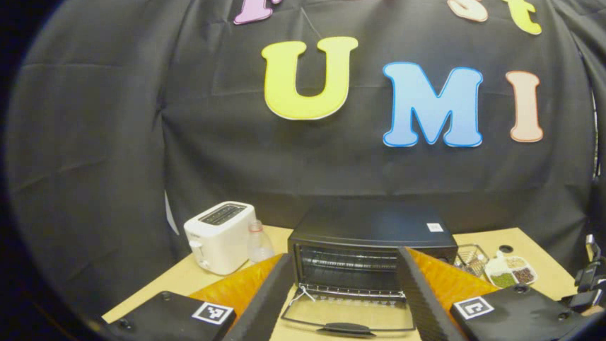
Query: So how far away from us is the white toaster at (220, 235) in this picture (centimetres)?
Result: 54.2 centimetres
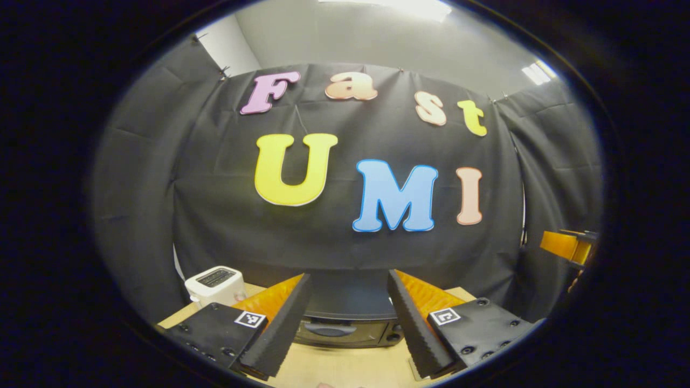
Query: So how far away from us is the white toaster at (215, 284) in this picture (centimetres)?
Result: 36.5 centimetres
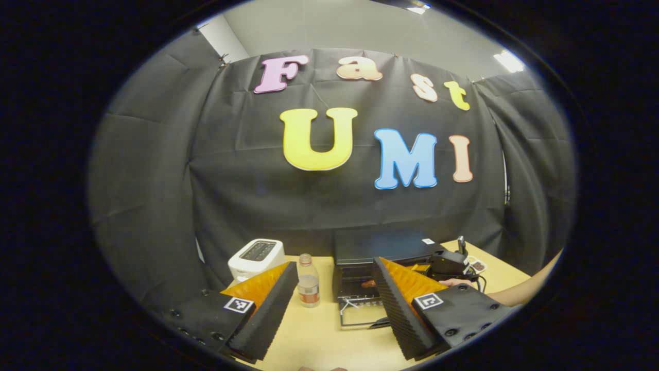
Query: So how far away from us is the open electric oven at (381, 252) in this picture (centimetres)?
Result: 42.6 centimetres
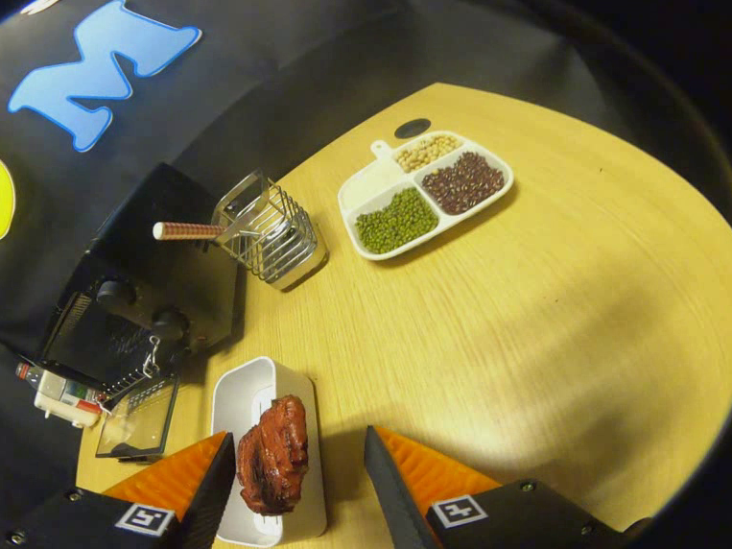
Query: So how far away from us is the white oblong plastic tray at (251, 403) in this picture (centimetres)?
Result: 21.9 centimetres
